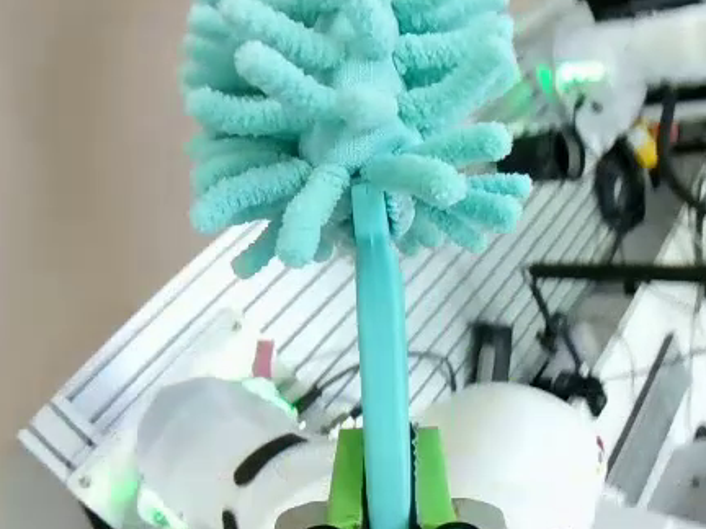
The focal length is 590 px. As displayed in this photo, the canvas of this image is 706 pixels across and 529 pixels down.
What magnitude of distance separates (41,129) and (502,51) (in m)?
0.33

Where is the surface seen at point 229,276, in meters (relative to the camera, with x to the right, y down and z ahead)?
(-0.128, 0.011, 0.600)

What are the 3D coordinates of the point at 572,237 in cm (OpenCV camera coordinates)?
(37.5, -5.1, 96.2)

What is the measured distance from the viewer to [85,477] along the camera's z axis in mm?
501

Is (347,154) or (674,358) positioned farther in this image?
(674,358)

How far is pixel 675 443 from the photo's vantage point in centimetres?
102.8

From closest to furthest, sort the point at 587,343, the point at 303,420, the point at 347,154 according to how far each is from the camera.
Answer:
the point at 347,154 < the point at 303,420 < the point at 587,343

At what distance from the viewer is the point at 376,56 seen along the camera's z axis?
5.00 inches

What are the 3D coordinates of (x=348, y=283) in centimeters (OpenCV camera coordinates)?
(-0.5, 2.2, 69.6)

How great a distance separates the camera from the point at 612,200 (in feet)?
3.34

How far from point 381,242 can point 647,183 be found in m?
1.14

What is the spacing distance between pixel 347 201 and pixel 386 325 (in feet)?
0.10

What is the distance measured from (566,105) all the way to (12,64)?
831mm

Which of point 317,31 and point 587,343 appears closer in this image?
point 317,31

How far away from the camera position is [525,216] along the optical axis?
2.903 feet

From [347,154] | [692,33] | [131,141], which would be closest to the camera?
[347,154]

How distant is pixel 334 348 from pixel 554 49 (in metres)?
0.65

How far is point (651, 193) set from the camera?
1109 millimetres

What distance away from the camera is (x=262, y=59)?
11.6 centimetres

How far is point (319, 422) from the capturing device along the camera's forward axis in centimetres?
63.2

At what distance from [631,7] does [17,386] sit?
2.73 meters

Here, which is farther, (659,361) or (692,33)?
(659,361)

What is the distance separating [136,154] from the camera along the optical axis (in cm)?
39.4
